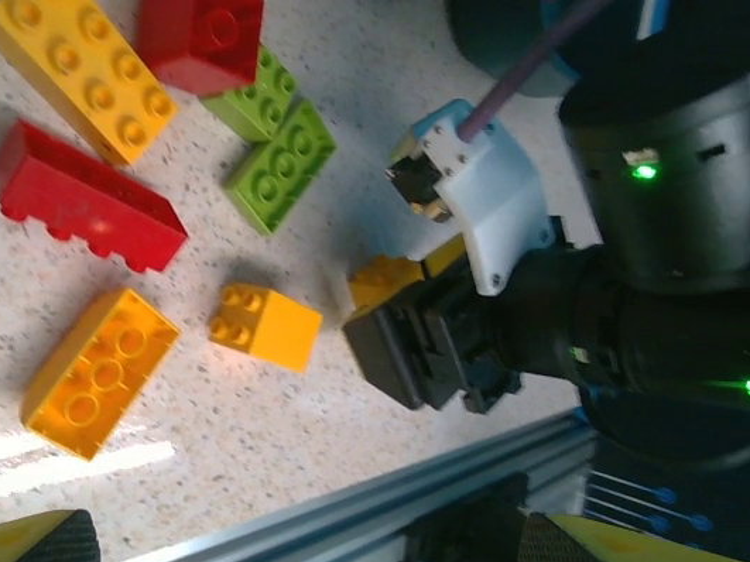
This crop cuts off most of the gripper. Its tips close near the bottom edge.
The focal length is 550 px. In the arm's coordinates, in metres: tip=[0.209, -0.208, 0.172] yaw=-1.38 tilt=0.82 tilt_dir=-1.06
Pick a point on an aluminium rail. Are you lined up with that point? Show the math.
Aluminium rail: pixel (343, 537)
Going straight down, the gripper lands at: (3, 358)
Offset right in the picture ≈ 0.196 m
Offset up in the picture ≈ -0.168 m
Picture right, in the arm's axes = (cos(yaw), sin(yaw)) = (cos(-1.38), sin(-1.38)) = (0.190, -0.982)
Picture up, in the arm's axes = (-sin(yaw), cos(yaw)) = (0.982, 0.190)
Move = offset right × picture right + offset up × picture up = 0.196 × (0.190, -0.982) + (-0.168) × (0.982, 0.190) = (-0.128, -0.224) m
Target = tip + move = (0.209, -0.208) + (-0.128, -0.224) = (0.081, -0.432) m
Length of the move = √((-0.128)² + (-0.224)²) = 0.258 m
Lined up (within 0.02 m)? 0.258 ≥ 0.02, so no
